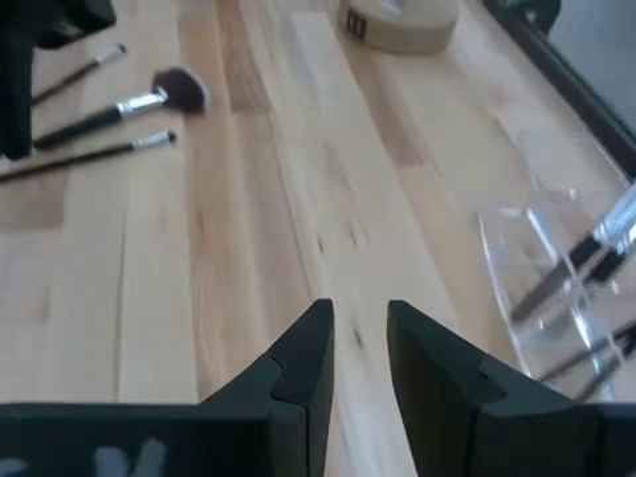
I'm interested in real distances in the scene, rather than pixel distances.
The straight-line distance between point [598, 35] and point [400, 233] is 2816 millimetres.
The direct distance between point [369, 306] and point [480, 167] works out to 183 millimetres.
The z-distance from the camera to point [480, 167] is 386 millimetres.
From point [380, 310] to point [386, 158] it is 150 millimetres.
